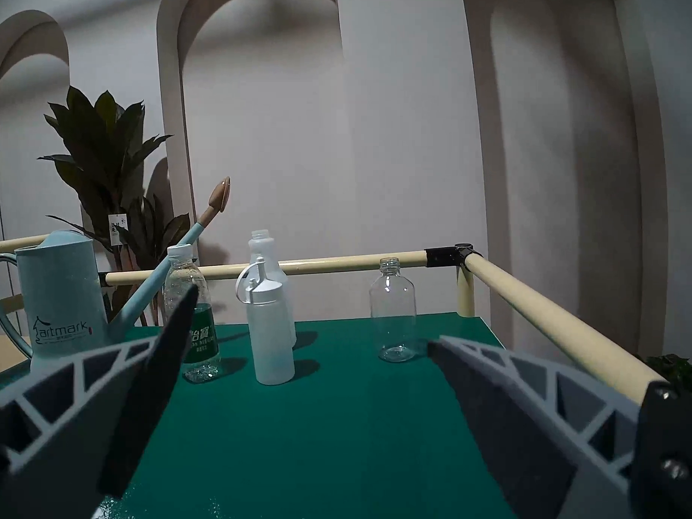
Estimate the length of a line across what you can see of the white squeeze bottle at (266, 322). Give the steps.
Physical size ≈ 15.7 cm
Edge pixels: (253, 263), (281, 382)
Size in the image = sqrt((281 - 253)^2 + (382 - 263)^2) = 122 px
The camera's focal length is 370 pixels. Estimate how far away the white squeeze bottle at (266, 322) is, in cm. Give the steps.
Depth = focal length * physical size / size in the image = 370 * 15.7 / 122 = 47.6 cm
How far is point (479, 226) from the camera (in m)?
1.42
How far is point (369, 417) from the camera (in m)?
0.37
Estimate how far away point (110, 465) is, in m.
0.07
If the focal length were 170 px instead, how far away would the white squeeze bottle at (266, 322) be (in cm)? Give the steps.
Depth = focal length * physical size / size in the image = 170 * 15.7 / 122 = 21.9 cm
